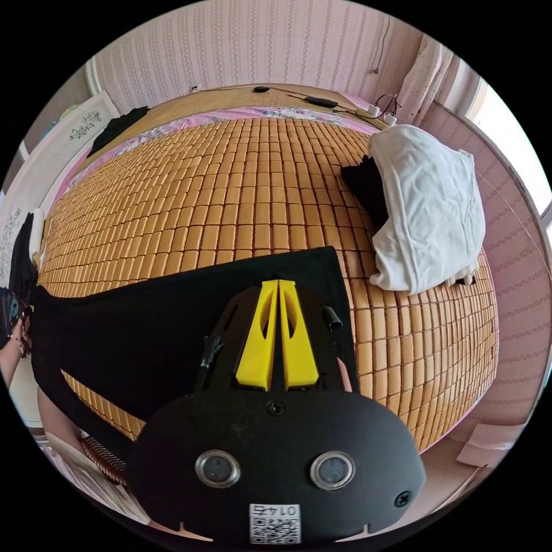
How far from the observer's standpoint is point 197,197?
0.227 meters

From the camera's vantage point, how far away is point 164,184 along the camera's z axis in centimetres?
23.8

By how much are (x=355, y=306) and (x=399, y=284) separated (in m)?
0.060

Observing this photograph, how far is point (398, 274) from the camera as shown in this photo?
0.159 m

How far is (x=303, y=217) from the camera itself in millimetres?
218

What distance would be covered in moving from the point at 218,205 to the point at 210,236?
5.8 centimetres

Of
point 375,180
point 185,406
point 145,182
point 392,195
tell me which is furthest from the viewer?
point 145,182

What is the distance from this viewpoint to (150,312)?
6.29 inches

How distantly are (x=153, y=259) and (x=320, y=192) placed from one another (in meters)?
0.274

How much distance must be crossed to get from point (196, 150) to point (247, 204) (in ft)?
0.798

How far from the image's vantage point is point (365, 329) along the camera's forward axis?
0.171 meters

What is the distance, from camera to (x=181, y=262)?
0.626 feet

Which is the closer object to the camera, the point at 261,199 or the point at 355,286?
the point at 355,286

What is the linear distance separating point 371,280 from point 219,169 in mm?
308

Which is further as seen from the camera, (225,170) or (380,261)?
(225,170)

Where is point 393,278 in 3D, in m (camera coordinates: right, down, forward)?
(0.135, -0.005, 0.158)

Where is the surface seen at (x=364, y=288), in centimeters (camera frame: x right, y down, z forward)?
(11.2, 0.7, 18.6)

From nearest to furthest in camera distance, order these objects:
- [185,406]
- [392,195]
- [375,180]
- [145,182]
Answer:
[185,406] < [392,195] < [375,180] < [145,182]

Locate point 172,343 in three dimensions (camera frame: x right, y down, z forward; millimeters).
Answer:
(-117, 68, 152)

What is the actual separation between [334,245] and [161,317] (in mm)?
236

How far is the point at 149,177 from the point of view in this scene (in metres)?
0.249

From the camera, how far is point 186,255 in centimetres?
19.3

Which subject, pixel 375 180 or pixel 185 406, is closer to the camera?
pixel 185 406
